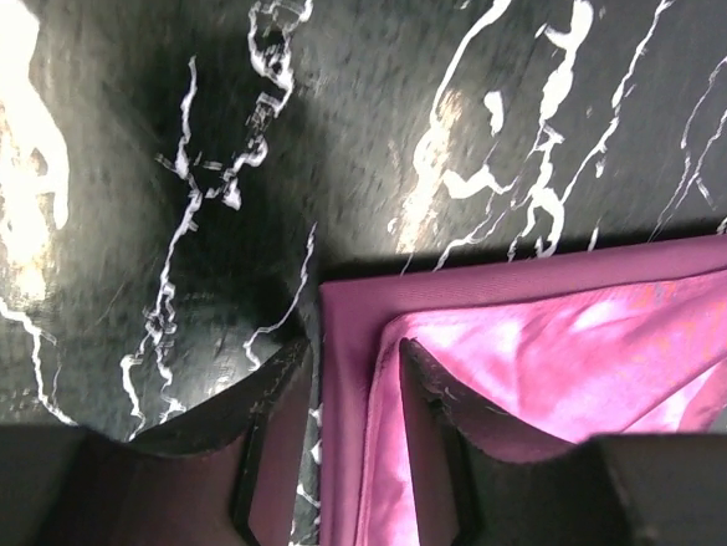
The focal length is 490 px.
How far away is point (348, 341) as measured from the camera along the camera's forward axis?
148 mm

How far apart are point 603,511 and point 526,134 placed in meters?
0.12

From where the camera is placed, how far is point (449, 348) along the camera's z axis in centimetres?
16.8

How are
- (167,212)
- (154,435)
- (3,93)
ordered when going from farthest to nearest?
1. (167,212)
2. (3,93)
3. (154,435)

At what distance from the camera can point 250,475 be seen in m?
0.07

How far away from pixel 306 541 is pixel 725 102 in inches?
9.06

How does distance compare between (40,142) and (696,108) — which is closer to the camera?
(40,142)

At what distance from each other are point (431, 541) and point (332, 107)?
96 millimetres

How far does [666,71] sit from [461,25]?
0.238ft

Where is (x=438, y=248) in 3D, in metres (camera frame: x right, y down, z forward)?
(0.023, -0.008, 0.149)

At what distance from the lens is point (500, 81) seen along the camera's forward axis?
128 mm

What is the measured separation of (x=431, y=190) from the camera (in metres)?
0.14

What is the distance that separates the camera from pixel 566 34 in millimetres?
128

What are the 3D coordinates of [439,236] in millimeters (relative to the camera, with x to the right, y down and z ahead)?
(23, -11, 147)

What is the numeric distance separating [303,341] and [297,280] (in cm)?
1.8

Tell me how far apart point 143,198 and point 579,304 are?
149 mm

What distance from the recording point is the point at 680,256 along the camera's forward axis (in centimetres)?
18.6

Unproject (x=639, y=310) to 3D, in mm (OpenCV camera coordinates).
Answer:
(111, 15, 193)

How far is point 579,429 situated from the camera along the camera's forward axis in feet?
0.73

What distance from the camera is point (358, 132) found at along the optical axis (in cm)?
12.2

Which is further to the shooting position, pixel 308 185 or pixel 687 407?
pixel 687 407

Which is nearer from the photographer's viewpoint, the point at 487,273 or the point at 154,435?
the point at 154,435

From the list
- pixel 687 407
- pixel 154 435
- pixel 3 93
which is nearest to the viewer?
pixel 154 435
